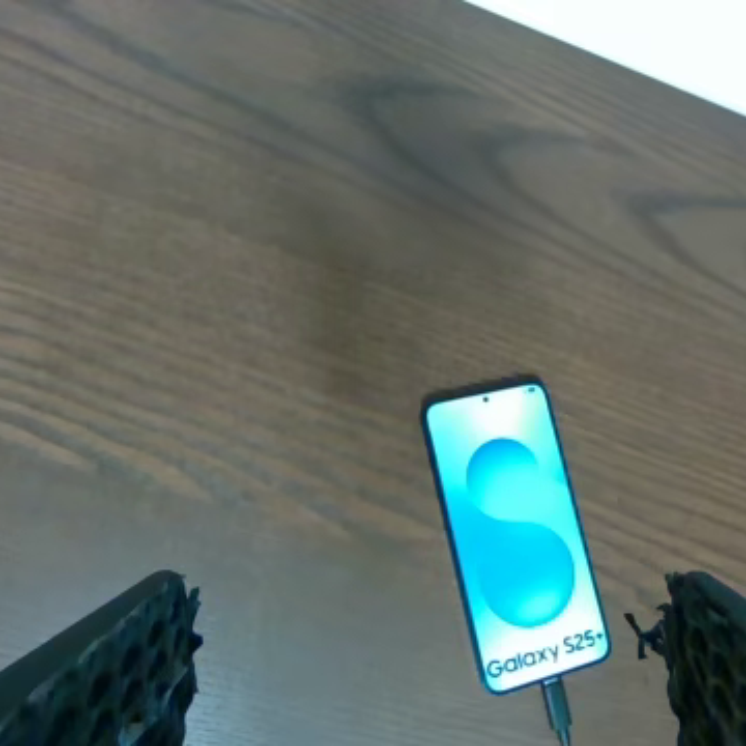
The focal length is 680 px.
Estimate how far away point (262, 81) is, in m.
0.40
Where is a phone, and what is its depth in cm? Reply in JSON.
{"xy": [531, 599], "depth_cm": 35.9}
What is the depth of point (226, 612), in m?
0.33
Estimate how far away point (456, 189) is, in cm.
41.1
